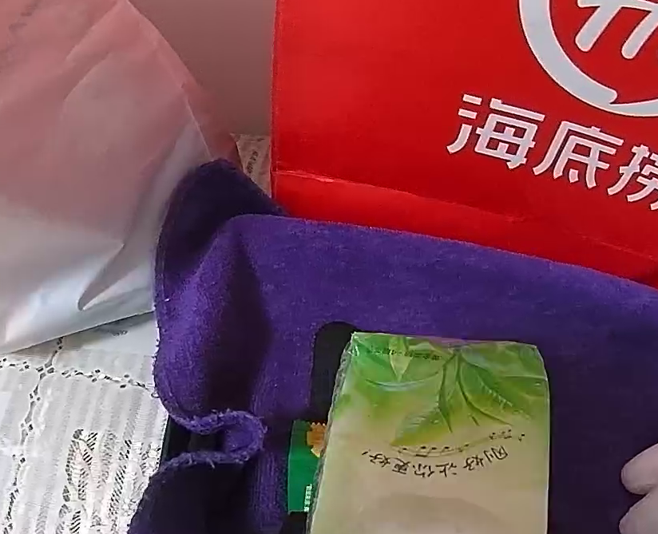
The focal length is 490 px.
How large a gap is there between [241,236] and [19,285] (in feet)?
0.295

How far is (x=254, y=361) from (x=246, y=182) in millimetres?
75

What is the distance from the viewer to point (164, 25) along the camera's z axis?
0.251 meters

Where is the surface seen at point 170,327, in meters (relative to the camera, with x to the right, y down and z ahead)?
(-0.058, 0.019, 0.172)

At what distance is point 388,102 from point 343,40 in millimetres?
29

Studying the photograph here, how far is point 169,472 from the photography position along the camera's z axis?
12.1 cm

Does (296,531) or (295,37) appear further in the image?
(295,37)

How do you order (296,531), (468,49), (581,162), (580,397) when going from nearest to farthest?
(296,531), (468,49), (581,162), (580,397)

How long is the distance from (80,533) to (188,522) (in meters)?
0.070

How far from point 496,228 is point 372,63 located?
8.9 cm

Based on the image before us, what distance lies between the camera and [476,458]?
0.099 metres

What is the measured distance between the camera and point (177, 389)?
0.491 ft

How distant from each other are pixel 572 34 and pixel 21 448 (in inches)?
9.87

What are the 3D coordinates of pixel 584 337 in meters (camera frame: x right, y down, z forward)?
(0.118, 0.029, 0.205)

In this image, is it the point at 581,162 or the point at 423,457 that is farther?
the point at 581,162

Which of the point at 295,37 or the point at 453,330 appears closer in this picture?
the point at 295,37

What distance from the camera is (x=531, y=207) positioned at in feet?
0.621

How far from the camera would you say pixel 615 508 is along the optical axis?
0.160 meters

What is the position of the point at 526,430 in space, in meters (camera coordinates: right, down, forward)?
(0.046, 0.037, 0.103)

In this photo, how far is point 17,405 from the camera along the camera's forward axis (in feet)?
0.581

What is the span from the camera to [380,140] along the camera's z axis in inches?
7.16

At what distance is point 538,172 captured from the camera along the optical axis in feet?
0.577

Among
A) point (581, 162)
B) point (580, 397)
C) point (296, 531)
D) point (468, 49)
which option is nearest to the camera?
point (296, 531)
